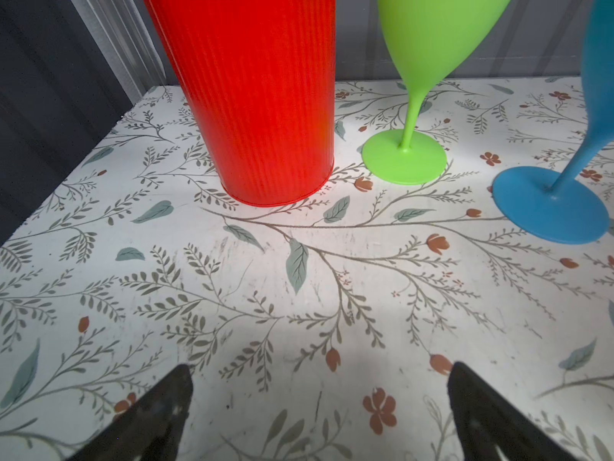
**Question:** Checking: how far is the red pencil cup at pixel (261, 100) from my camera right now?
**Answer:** I'd say 0.149 meters.

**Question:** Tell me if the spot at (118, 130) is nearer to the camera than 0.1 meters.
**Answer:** no

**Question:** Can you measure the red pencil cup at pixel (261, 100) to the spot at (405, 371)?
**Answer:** Roughly 0.159 meters.

